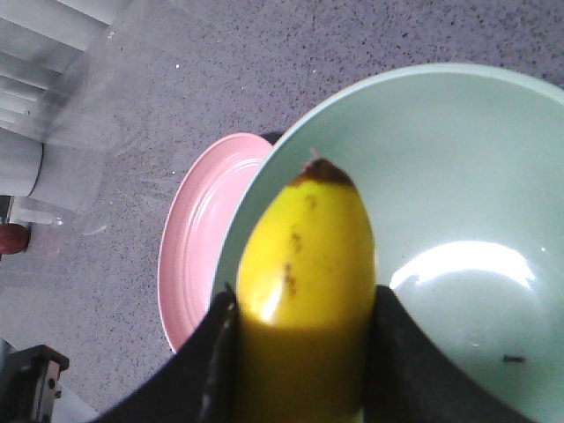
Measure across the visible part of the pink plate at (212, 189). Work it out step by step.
True size ≈ 18.6 cm
Edge pixels: (162, 323), (239, 133)
Size in pixels = √((239 - 162)² + (323 - 133)²) = 205 px
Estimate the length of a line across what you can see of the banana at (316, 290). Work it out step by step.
True size ≈ 3.0 cm
Edge pixels: (236, 289), (374, 292)
Size in pixels = √((374 - 236)² + (292 - 289)²) = 138 px
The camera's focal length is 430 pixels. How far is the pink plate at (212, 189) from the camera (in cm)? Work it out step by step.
Depth = focal length · true size / size in pixels = 430 · 18.6 / 205 = 39.0 cm
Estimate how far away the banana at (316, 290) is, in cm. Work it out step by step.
Depth = focal length · true size / size in pixels = 430 · 3.0 / 138 = 9.3 cm
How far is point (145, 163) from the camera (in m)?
0.586
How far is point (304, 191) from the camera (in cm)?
9.6
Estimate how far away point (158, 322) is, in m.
0.461
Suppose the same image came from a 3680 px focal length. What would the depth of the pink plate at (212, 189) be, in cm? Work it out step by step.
Depth = focal length · true size / size in pixels = 3680 · 18.6 / 205 = 333.9 cm
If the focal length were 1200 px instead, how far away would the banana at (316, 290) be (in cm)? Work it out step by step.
Depth = focal length · true size / size in pixels = 1200 · 3.0 / 138 = 26.1 cm
